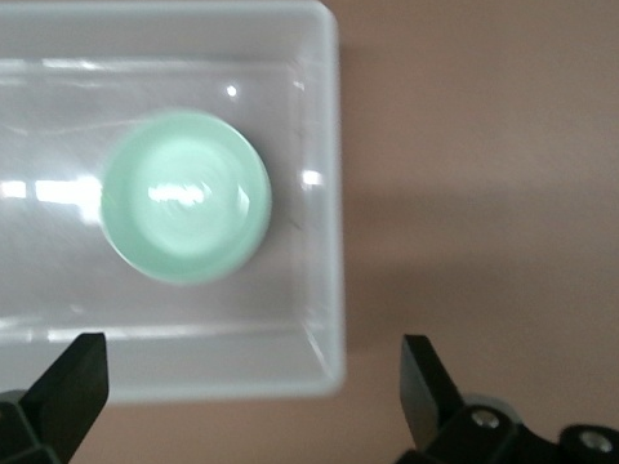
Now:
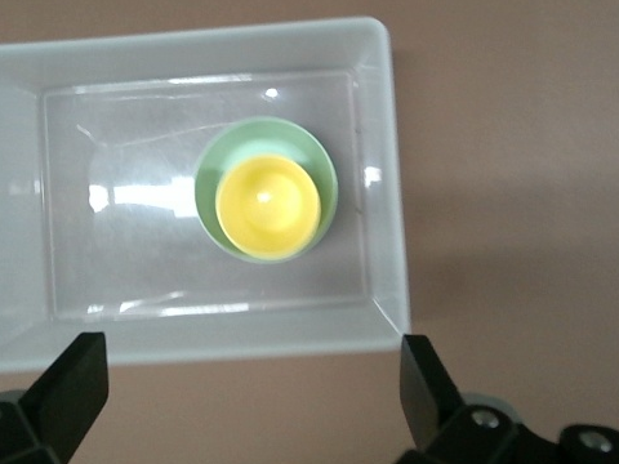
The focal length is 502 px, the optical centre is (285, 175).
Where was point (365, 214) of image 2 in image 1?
[302, 229]
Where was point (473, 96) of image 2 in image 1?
[429, 101]
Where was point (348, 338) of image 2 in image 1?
[271, 378]
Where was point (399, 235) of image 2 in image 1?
[334, 260]
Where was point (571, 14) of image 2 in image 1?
[538, 18]
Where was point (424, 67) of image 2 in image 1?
[377, 66]
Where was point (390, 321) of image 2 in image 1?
[320, 356]
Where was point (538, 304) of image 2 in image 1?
[488, 335]
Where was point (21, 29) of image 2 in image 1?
out of view
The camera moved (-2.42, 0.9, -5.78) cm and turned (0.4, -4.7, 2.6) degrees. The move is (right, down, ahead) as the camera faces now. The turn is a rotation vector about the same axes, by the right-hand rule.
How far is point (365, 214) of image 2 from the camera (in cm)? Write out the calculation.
Same point in image 1: (302, 229)
Lens distortion: small
Without the rotation = (302, 229) rotated by (-0.4, 4.7, -2.6) degrees = (346, 231)
Parallax in x = 346 − 365 = -19 px
Pixels from centre = 346 − 285 = 61 px
Depth = (focal length × move right − pixels from centre × move ahead) ÷ parallax = (502 × (-2.42) − 61 × (-5.78)) ÷ (-19) = (-1214.84 − (-352.58)) ÷ (-19) = -862.26 ÷ (-19) = 45.4 cm
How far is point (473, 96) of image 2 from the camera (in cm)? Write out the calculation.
Same point in image 1: (429, 101)
Lens distortion: small
Without the rotation = (429, 101) rotated by (-0.4, 4.7, -2.6) degrees = (471, 95)
Parallax in x = 471 − 473 = -2 px, too small to triangulate
Depth by eye ≈ 46.2 cm
